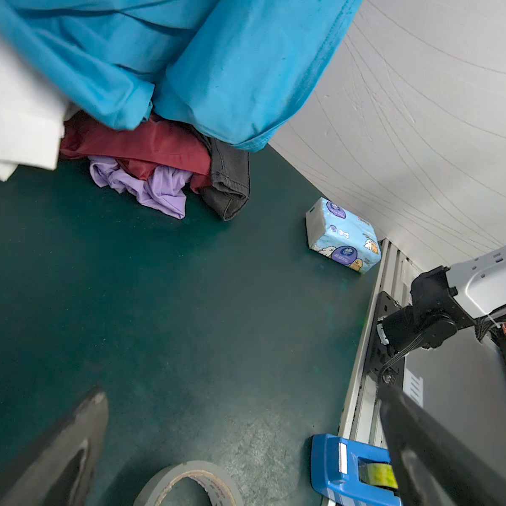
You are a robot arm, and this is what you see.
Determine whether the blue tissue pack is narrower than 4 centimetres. nope
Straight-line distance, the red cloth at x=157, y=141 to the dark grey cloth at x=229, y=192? approximately 12.5 centimetres
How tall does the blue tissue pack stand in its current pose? approximately 6.4 centimetres
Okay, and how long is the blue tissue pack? approximately 16.5 centimetres
